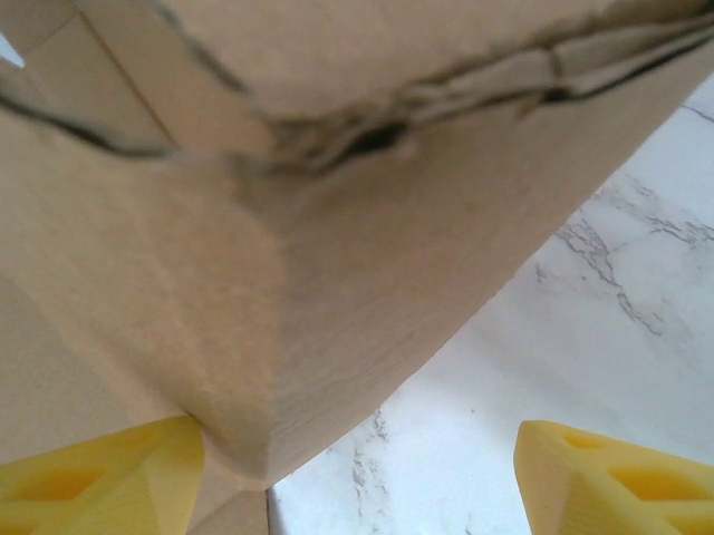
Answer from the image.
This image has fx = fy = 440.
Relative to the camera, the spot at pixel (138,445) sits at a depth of 7.7 cm.
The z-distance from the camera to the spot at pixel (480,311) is 17.4 cm.
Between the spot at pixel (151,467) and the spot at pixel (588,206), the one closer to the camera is the spot at pixel (151,467).
